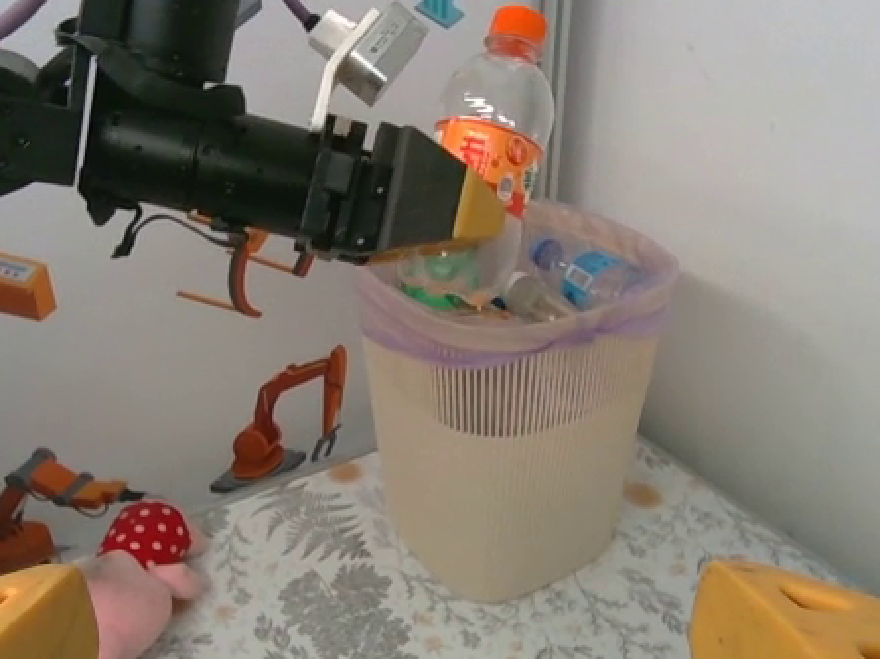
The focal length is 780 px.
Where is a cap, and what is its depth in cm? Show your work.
Pixel: (515, 20)
Edges: (494, 17), (546, 28)
Size in pixels = sqrt((546 - 494)^2 + (28 - 17)^2) = 53 px
True size ≈ 3.0 cm
Depth = focal length * true size / size in pixels = 780 * 3.0 / 53 = 44.2 cm
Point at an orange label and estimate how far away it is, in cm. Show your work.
Pixel: (494, 152)
Edges: (464, 119), (532, 188)
Size in pixels = sqrt((532 - 464)^2 + (188 - 119)^2) = 97 px
True size ≈ 5.6 cm
Depth = focal length * true size / size in pixels = 780 * 5.6 / 97 = 45.0 cm
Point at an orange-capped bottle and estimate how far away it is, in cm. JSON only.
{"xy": [498, 99], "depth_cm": 42.9}
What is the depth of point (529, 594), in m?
0.727
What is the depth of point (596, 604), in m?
0.714
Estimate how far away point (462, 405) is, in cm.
61.6
